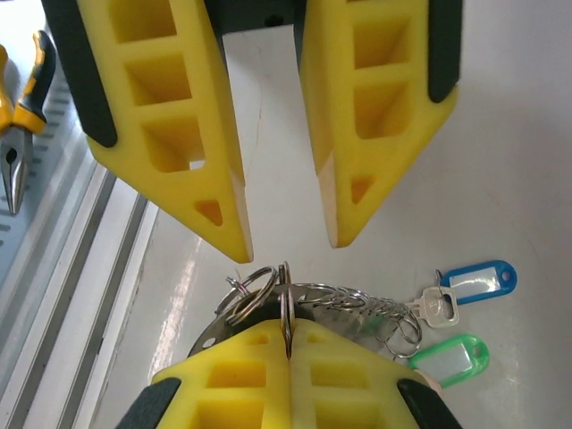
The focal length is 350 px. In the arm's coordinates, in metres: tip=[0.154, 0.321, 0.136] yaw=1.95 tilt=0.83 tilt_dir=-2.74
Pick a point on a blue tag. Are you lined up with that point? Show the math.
Blue tag: pixel (478, 277)
Where the gripper would land, going straight down: (290, 344)
Error right in the picture ≈ 0.117 m
Error up in the picture ≈ 0.040 m
Picture right, in the arm's axes = (cos(yaw), sin(yaw)) = (cos(1.95), sin(1.95)) = (-0.370, 0.929)
Picture up, in the arm's axes = (-sin(yaw), cos(yaw)) = (-0.929, -0.370)
Move = error right · picture right + error up · picture up = 0.117 · (-0.370, 0.929) + 0.040 · (-0.929, -0.370) = (-0.080, 0.094) m
New position = tip + move = (0.154, 0.321) + (-0.080, 0.094) = (0.074, 0.415) m
Length of the move = √((-0.080)² + 0.094²) = 0.123 m
Lined up (within 0.02 m)? 0.123 ≥ 0.02, so no
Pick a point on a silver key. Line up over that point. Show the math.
Silver key: pixel (438, 307)
Where the gripper would land, going straight down: (290, 344)
Error right in the picture ≈ 0.090 m
Error up in the picture ≈ 0.021 m
Picture right, in the arm's axes = (cos(yaw), sin(yaw)) = (cos(1.95), sin(1.95)) = (-0.370, 0.929)
Picture up, in the arm's axes = (-sin(yaw), cos(yaw)) = (-0.929, -0.370)
Move = error right · picture right + error up · picture up = 0.090 · (-0.370, 0.929) + 0.021 · (-0.929, -0.370) = (-0.053, 0.076) m
New position = tip + move = (0.154, 0.321) + (-0.053, 0.076) = (0.101, 0.397) m
Length of the move = √((-0.053)² + 0.076²) = 0.093 m
Lined up before the move (within 0.02 m)? 0.093 ≥ 0.02, so no
